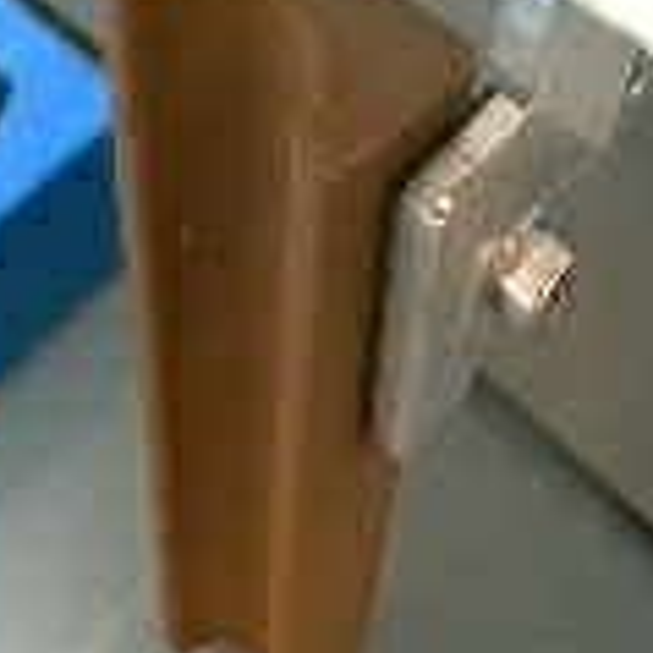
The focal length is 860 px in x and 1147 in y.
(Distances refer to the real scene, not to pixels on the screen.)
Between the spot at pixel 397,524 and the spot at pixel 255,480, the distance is 10.6 cm.
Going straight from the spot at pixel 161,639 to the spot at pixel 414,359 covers 15.8 cm.
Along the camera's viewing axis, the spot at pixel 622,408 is 28.0 cm out.
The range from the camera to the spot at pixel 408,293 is 11.5 cm.
